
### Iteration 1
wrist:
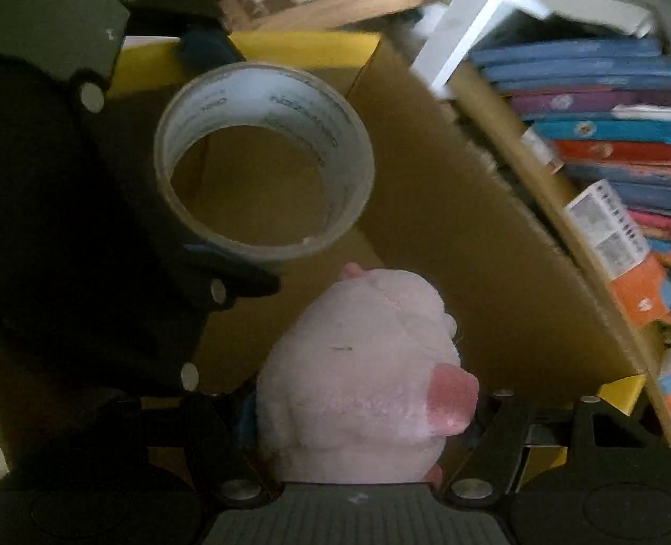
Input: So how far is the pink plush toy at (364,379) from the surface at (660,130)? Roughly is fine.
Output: About 38 cm, straight-line.
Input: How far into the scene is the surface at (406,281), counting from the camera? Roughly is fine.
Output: Around 13 cm.
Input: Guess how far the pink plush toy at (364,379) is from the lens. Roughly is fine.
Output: About 10 cm.

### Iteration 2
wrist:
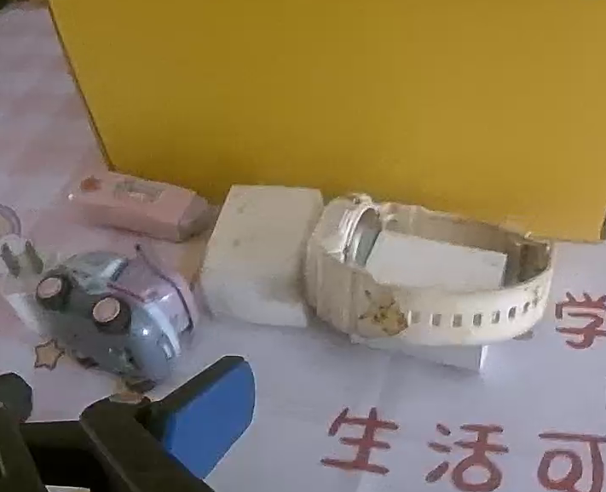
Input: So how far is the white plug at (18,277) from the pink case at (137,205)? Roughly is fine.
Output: Roughly 7 cm in a straight line.
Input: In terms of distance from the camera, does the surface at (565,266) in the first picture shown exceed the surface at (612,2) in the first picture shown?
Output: no
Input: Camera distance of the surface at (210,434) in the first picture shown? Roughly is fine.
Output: That's 7 cm.
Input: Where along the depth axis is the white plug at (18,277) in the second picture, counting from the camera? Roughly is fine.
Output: It's roughly 25 cm from the lens.
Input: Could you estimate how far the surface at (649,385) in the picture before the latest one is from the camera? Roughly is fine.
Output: Approximately 28 cm.
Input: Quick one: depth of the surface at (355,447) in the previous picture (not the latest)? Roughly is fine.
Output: Around 9 cm.
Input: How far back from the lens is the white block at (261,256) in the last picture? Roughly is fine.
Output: The camera is 24 cm from the white block at (261,256) in the last picture.
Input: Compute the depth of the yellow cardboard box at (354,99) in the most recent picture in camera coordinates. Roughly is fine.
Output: It's roughly 23 cm from the lens.
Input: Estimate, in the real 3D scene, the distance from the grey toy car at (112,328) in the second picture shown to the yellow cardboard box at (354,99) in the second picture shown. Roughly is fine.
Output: Estimated: 12 cm.
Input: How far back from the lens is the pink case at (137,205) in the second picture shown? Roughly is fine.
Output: Estimated at 29 cm.
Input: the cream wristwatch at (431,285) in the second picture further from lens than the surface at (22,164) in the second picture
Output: no
